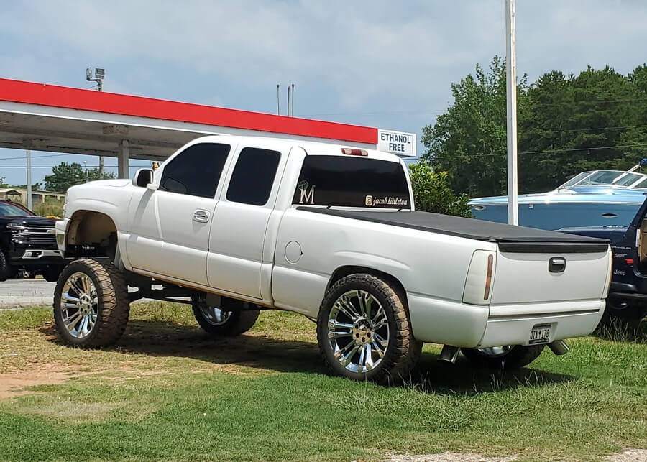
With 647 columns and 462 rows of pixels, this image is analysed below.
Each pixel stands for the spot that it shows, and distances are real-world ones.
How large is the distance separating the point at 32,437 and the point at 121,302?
3811 mm

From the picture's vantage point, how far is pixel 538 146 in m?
77.9

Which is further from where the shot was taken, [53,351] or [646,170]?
[646,170]

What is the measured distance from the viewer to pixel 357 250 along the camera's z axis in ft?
23.3

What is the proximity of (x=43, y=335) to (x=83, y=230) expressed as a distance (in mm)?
1344

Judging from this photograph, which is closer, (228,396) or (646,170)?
(228,396)

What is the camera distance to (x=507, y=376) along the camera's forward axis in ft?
25.5

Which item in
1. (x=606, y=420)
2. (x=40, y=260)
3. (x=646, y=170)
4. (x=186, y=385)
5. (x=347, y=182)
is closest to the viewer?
(x=606, y=420)

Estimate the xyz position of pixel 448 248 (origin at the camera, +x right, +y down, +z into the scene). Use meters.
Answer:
(0.93, 0.13, 6.46)

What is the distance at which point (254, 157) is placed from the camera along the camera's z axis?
327 inches

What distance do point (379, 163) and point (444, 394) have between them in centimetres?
296

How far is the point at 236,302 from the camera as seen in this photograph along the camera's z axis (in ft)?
28.5

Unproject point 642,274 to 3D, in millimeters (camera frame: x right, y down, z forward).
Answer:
(3673, 505, 9945)

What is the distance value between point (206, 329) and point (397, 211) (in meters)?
3.27

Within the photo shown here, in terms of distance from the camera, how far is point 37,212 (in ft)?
154

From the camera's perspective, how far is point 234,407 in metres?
6.07

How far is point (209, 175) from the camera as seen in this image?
8594 millimetres

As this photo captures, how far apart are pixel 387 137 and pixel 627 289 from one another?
2298cm

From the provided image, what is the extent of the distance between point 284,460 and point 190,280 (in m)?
3.87

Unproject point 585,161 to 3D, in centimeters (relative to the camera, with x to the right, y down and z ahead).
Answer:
(2197, -585, 7238)

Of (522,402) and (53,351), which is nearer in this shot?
(522,402)

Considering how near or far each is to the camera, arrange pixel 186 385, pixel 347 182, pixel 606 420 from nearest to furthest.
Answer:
1. pixel 606 420
2. pixel 186 385
3. pixel 347 182

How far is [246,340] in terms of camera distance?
33.8ft
